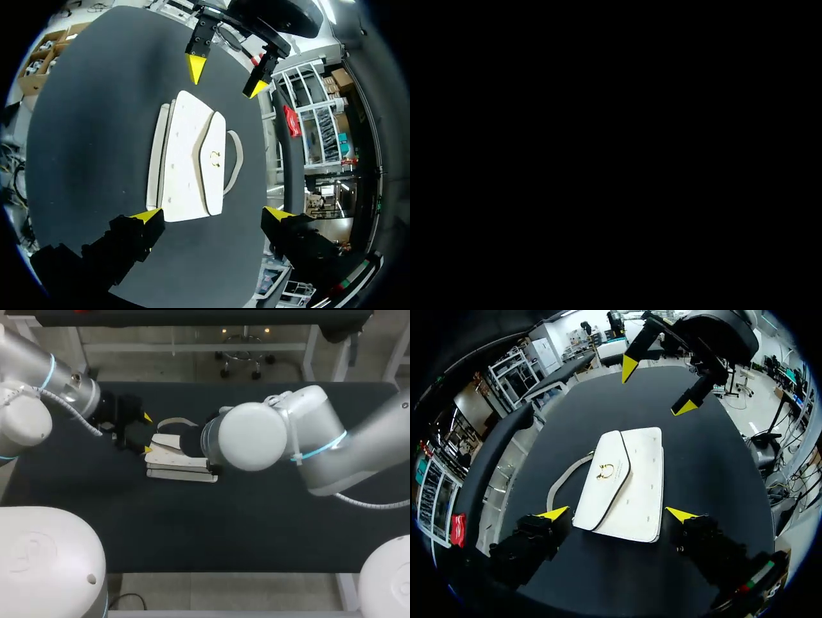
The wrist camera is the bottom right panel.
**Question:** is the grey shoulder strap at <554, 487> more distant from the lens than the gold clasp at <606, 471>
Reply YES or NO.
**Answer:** YES

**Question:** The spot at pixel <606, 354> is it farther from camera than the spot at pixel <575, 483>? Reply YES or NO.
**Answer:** YES

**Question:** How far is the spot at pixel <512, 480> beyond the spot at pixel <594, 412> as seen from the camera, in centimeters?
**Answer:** 87 cm

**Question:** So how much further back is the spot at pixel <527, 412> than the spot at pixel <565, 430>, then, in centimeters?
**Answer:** 46 cm

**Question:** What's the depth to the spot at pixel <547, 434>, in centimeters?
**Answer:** 47 cm

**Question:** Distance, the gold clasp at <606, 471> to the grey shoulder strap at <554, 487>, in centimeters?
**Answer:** 16 cm

